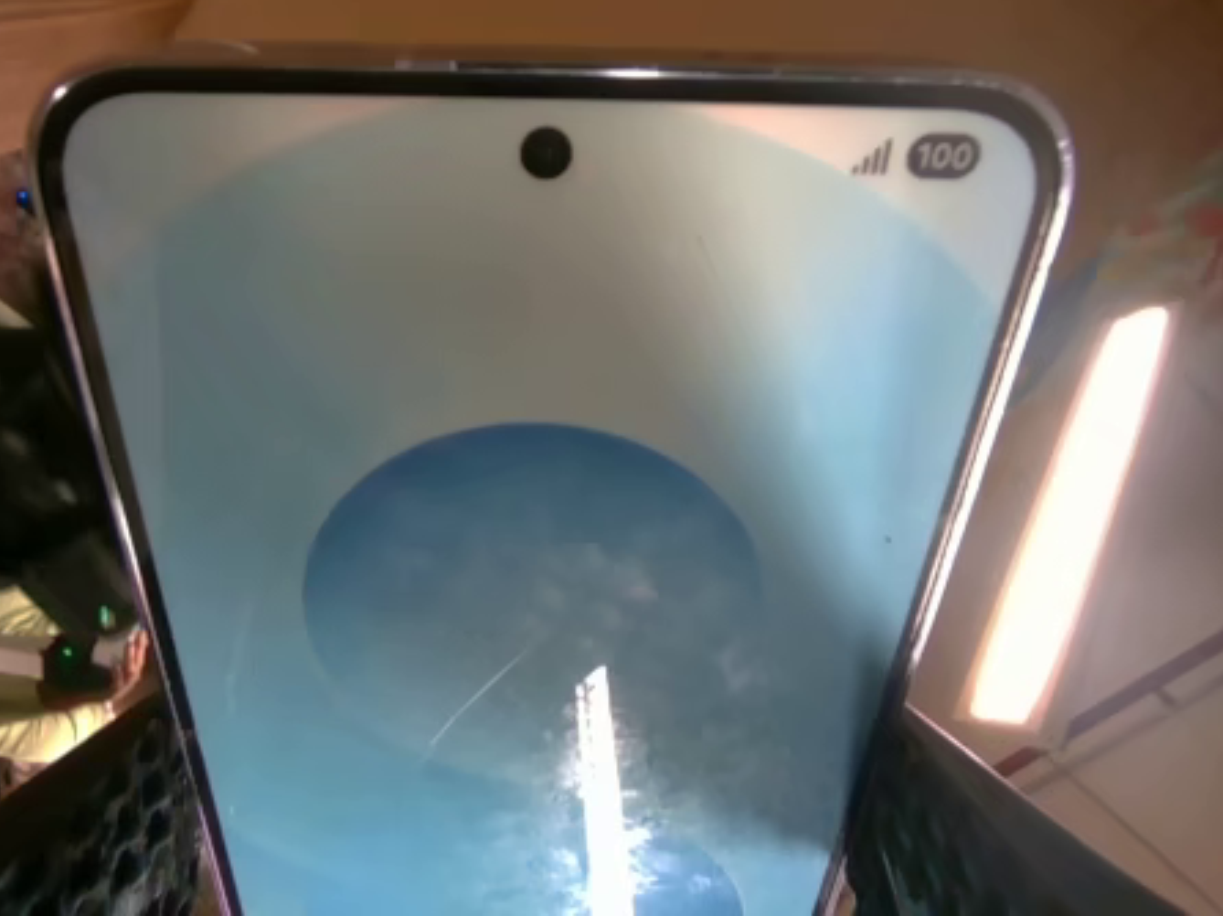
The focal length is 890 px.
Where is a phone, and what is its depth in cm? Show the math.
Location: (547, 335)
Endpoints: (113, 488), (972, 488)
Span in the image = 972 - 113 = 859 px
Physical span: about 7.1 cm
Depth = focal length * physical span / span in the image = 890 * 7.1 / 859 = 7.4 cm
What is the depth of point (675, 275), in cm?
6.5
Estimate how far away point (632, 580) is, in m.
0.077
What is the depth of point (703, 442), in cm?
7.1
